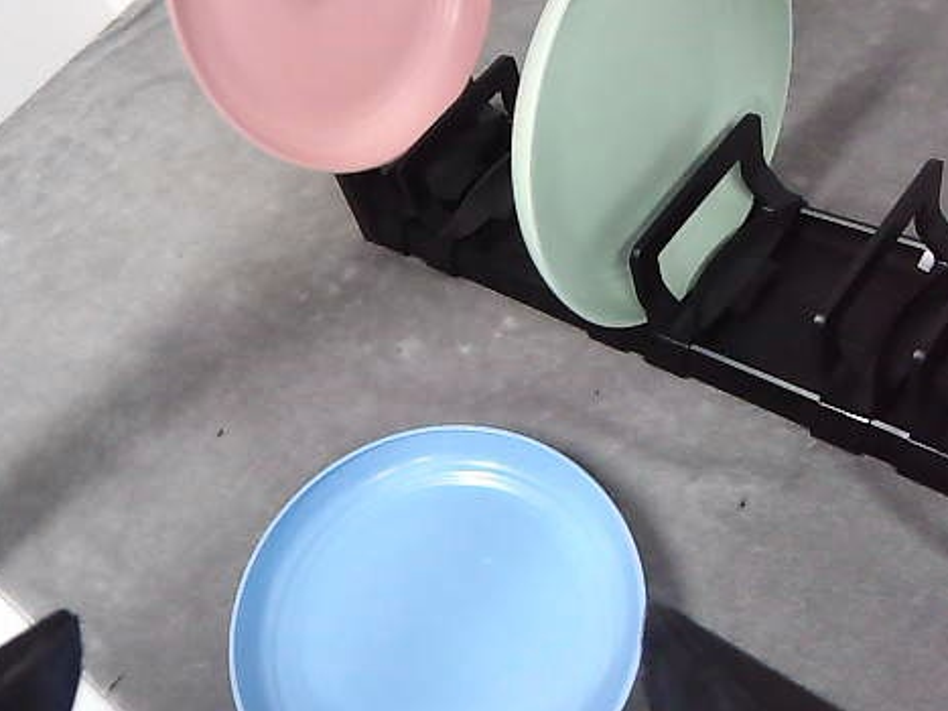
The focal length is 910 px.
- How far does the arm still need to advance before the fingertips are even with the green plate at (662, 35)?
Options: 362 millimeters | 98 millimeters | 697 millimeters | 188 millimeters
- 362 millimeters
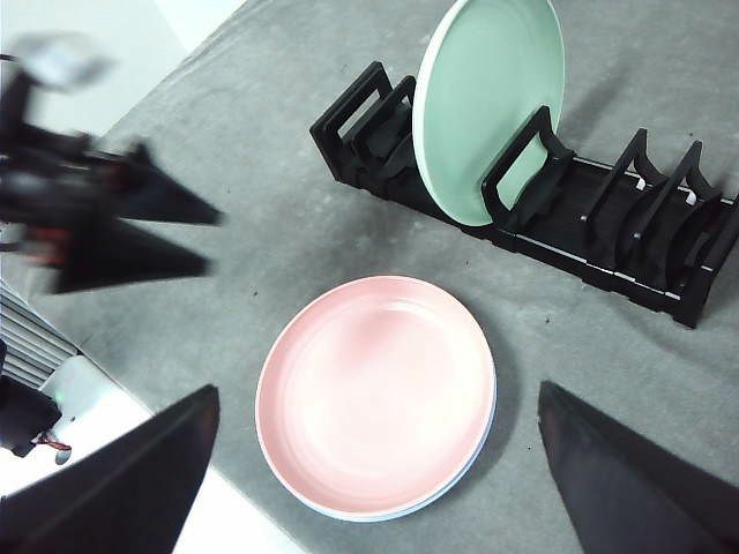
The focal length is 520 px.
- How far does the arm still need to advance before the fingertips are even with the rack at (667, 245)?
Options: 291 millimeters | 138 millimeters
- 291 millimeters
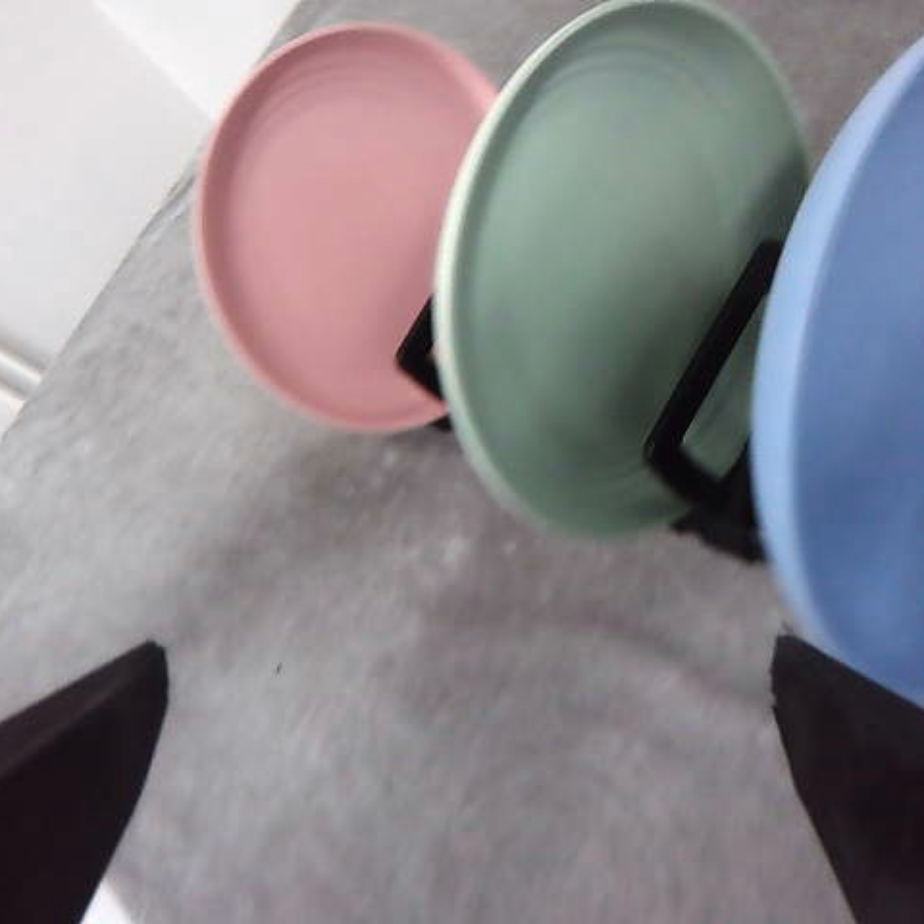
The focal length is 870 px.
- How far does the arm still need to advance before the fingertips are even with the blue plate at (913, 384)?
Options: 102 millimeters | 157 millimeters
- 157 millimeters
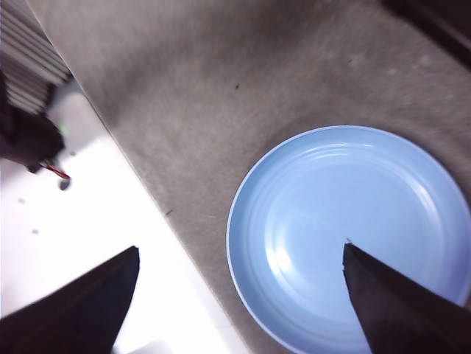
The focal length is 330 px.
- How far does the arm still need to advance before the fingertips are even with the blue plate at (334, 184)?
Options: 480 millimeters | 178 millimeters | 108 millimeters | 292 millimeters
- 178 millimeters
